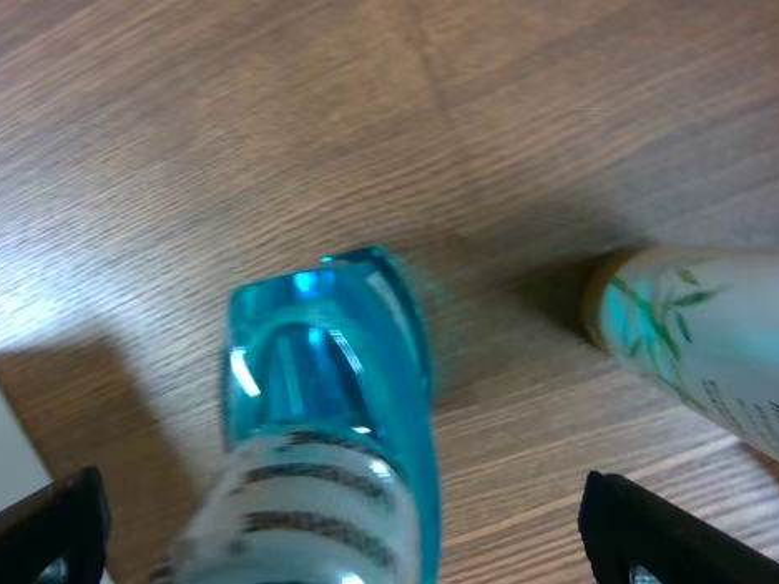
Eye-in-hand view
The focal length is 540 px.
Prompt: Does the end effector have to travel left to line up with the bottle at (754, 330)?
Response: no

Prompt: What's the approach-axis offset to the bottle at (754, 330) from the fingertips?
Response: 2.5 centimeters.

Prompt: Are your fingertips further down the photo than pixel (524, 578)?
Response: No.

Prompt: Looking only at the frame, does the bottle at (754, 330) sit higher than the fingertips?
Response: Yes.

